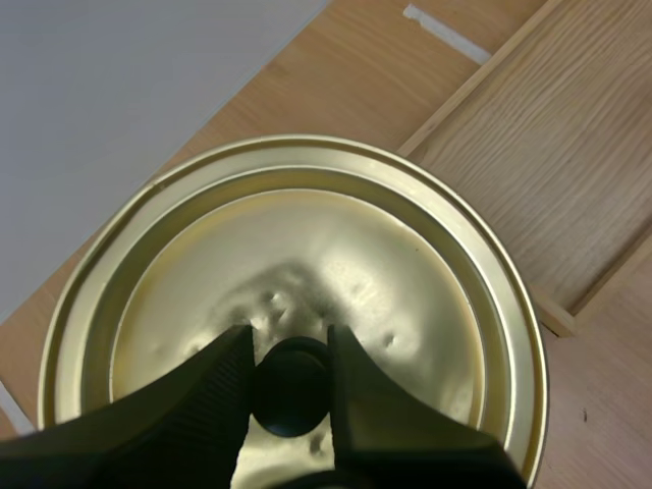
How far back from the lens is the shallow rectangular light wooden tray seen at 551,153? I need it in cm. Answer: Approximately 27 centimetres.
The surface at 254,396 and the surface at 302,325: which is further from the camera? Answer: The surface at 302,325.
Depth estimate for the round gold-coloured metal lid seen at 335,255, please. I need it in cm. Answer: Approximately 15 centimetres.
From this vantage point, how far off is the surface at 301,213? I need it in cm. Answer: Approximately 15 centimetres.
